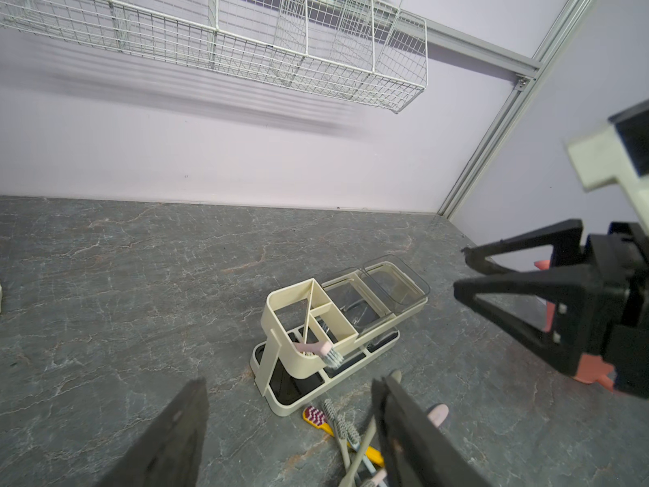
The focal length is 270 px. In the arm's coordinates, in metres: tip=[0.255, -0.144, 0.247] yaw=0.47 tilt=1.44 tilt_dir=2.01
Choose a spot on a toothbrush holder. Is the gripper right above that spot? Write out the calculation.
Toothbrush holder: pixel (278, 337)
Going straight down, the gripper lands: below the image
Gap right in the image ≈ 0.026 m
Gap up in the image ≈ 0.122 m
Image right, in the arm's axes = (cos(yaw), sin(yaw)) = (cos(0.47), sin(0.47)) = (0.892, 0.453)
Image up, in the arm's axes = (-sin(yaw), cos(yaw)) = (-0.453, 0.892)
Move = gap right × image right + gap up × image up = 0.026 × (0.892, 0.453) + 0.122 × (-0.453, 0.892) = (-0.032, 0.121) m
New position = tip + move = (0.255, -0.144) + (-0.032, 0.121) = (0.223, -0.023) m
Length of the move = √((-0.032)² + 0.121²) = 0.125 m
Lined up (within 0.02 m)? 0.125 ≥ 0.02, so no
